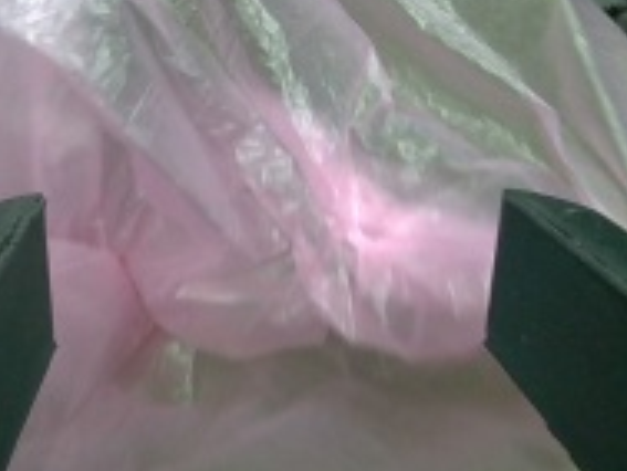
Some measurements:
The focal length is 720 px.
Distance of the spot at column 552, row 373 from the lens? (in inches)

3.6 inches.

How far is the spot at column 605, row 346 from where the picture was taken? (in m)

0.082 meters.

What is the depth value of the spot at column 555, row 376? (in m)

0.092 meters.

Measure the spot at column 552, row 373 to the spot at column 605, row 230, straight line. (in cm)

1.8 centimeters.

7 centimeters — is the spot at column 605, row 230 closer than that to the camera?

No.

